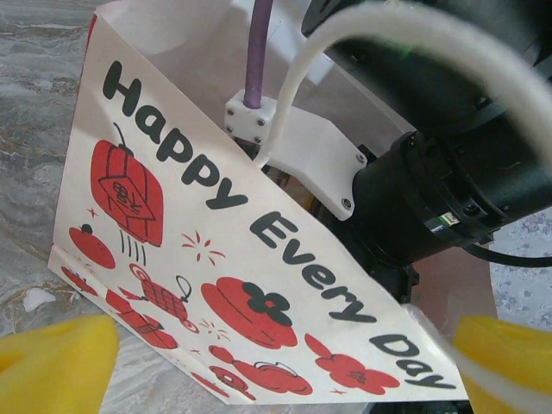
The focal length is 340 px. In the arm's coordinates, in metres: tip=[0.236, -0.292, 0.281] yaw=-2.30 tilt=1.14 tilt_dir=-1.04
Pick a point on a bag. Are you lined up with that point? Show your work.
Bag: pixel (216, 259)
Spot straight below the gripper: (107, 400)
Error right in the image ≈ -0.002 m
Error up in the image ≈ 0.045 m
Image right, in the arm's axes = (cos(yaw), sin(yaw)) = (cos(-2.30), sin(-2.30)) = (-0.666, -0.746)
Image up, in the arm's axes = (-sin(yaw), cos(yaw)) = (0.746, -0.666)
Move = error right × image right + error up × image up = -0.002 × (-0.666, -0.746) + 0.045 × (0.746, -0.666) = (0.035, -0.028) m
New position = tip + move = (0.236, -0.292) + (0.035, -0.028) = (0.271, -0.320) m
Length of the move = √(0.035² + (-0.028)²) = 0.045 m
Lined up (within 0.02 m)? 0.045 ≥ 0.02, so no
